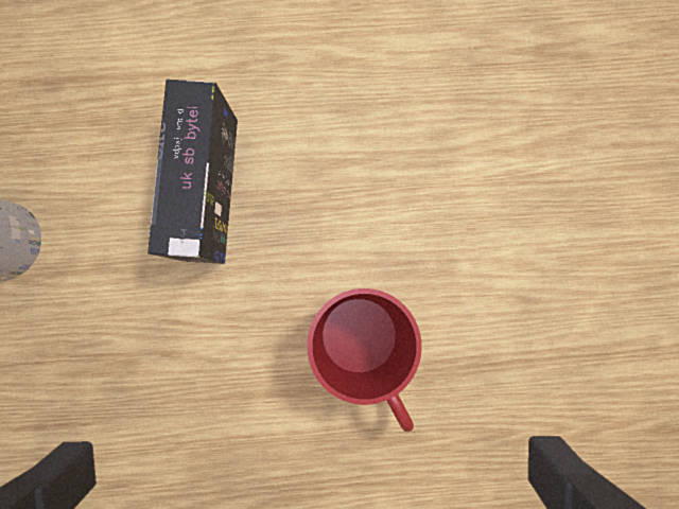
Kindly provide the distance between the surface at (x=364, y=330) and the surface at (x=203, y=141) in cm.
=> about 21 cm
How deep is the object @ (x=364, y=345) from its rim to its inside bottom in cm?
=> about 8 cm
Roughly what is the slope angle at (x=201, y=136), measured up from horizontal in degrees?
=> about 0°
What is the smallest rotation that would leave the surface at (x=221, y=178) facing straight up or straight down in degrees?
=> about 90°
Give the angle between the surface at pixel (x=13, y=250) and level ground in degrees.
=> about 89°
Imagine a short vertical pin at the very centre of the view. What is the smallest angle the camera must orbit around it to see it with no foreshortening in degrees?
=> about 85°
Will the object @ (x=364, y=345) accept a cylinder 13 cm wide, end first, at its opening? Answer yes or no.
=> no
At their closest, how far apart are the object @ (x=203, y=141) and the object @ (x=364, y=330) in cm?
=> about 10 cm
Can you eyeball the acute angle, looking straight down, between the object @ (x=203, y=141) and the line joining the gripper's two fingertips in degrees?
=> about 85°
